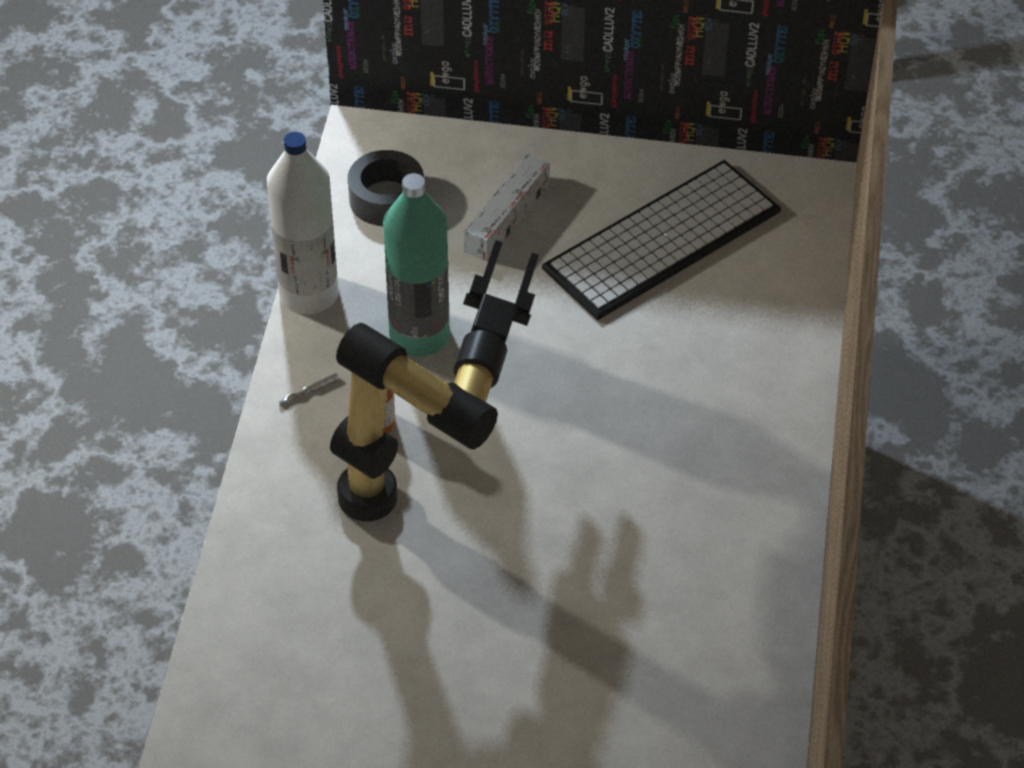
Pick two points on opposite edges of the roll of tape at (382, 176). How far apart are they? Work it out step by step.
Physical size ≈ 12.1 cm
Edge pixels: (353, 211), (403, 153)
Apparent size = √((403 - 353)² + (211 - 153)²) = 77 px
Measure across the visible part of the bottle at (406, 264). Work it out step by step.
Physical size ≈ 8.6 cm
Edge pixels: (385, 266), (447, 263)
Apparent size = √((447 - 385)² + (266 - 263)²) = 62 px
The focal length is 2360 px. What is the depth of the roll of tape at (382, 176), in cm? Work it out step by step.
Depth = focal length × physical size / apparent size = 2360 × 12.1 / 77 = 370.9 cm
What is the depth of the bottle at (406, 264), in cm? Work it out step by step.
Depth = focal length × physical size / apparent size = 2360 × 8.6 / 62 = 327.4 cm
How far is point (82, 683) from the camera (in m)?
3.87
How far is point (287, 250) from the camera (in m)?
3.33
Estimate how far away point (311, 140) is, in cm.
467.8
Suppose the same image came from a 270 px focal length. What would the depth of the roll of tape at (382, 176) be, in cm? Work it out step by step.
Depth = focal length × physical size / apparent size = 270 × 12.1 / 77 = 42.4 cm
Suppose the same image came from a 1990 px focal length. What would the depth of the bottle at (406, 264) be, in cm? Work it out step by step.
Depth = focal length × physical size / apparent size = 1990 × 8.6 / 62 = 276.0 cm
